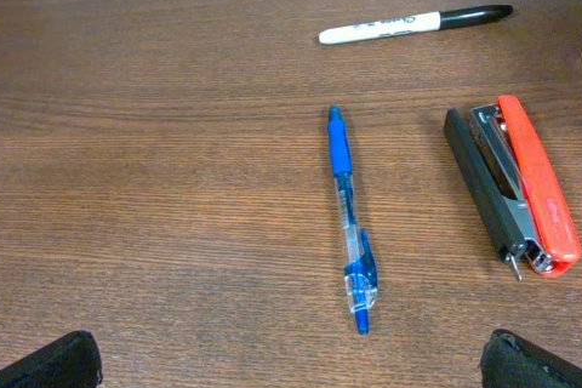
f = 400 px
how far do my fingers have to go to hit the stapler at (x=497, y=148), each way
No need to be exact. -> I'd say 108 millimeters right, 10 millimeters up and 131 millimeters forward.
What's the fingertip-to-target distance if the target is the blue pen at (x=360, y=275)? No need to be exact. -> My estimate: 103 millimeters.
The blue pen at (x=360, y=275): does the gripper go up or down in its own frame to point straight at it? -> In the gripper frame, the vertical direction toward the blue pen at (x=360, y=275) is down.
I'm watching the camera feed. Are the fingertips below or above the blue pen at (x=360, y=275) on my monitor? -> In the photo, the fingertips are below the blue pen at (x=360, y=275).
